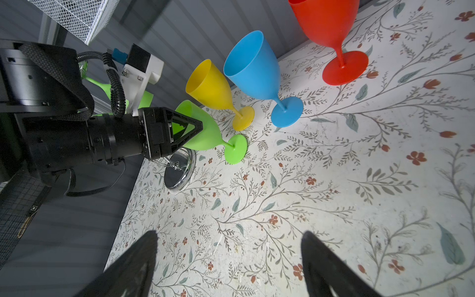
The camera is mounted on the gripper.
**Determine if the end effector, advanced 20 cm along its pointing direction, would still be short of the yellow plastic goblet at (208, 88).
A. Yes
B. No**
A. Yes

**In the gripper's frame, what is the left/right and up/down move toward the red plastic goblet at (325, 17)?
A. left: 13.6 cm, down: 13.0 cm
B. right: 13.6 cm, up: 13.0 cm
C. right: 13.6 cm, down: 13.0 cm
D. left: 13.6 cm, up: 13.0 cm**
B. right: 13.6 cm, up: 13.0 cm

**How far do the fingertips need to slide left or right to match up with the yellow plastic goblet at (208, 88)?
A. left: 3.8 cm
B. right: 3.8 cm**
A. left: 3.8 cm

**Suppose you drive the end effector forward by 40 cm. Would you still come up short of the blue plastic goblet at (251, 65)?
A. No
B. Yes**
A. No

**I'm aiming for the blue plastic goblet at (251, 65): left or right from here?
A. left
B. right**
B. right

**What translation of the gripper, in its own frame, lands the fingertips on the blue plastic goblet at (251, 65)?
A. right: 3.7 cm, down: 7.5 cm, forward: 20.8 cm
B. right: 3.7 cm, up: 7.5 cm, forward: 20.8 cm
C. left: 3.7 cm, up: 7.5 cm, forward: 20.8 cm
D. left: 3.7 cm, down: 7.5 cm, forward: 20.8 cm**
B. right: 3.7 cm, up: 7.5 cm, forward: 20.8 cm

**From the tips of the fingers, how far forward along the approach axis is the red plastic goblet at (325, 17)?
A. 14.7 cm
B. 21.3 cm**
B. 21.3 cm

